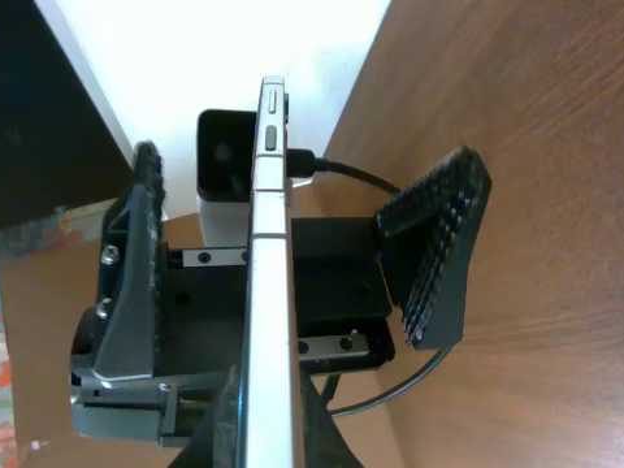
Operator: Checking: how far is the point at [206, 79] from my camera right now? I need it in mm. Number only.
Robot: 548
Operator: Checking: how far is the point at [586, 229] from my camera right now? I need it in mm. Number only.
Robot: 341
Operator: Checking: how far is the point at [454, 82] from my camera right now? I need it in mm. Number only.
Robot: 445
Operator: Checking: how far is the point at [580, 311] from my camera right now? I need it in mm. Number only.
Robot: 366
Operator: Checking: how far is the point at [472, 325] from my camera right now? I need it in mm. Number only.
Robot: 526
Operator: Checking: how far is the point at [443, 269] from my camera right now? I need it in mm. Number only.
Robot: 146
